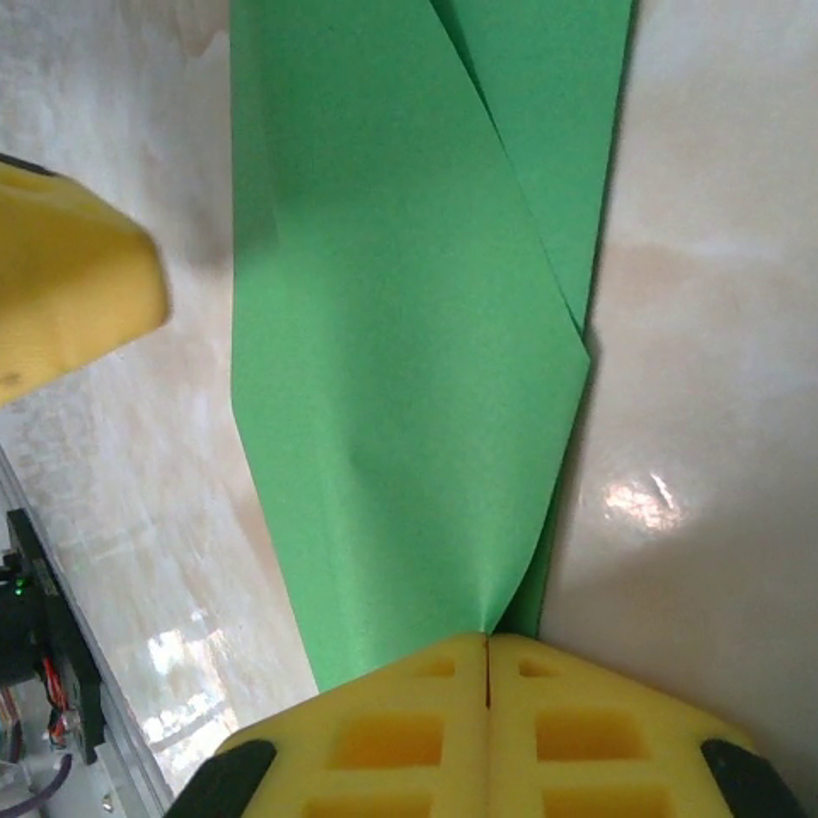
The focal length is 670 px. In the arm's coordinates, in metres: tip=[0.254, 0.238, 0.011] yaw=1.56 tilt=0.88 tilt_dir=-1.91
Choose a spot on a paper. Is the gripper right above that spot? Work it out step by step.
Paper: pixel (397, 375)
Spot straight below the gripper: (505, 660)
Offset right in the image ≈ -0.015 m
Offset up in the image ≈ 0.040 m
Image right, in the arm's axes = (cos(yaw), sin(yaw)) = (cos(1.56), sin(1.56)) = (0.011, 1.000)
Image up, in the arm's axes = (-sin(yaw), cos(yaw)) = (-1.000, 0.011)
Move = offset right × image right + offset up × image up = -0.015 × (0.011, 1.000) + 0.040 × (-1.000, 0.011) = (-0.040, -0.015) m
Target = tip + move = (0.254, 0.238) + (-0.040, -0.015) = (0.214, 0.223) m
Length of the move = √((-0.040)² + (-0.015)²) = 0.043 m
Lined up (within 0.02 m)? 0.043 ≥ 0.02, so no
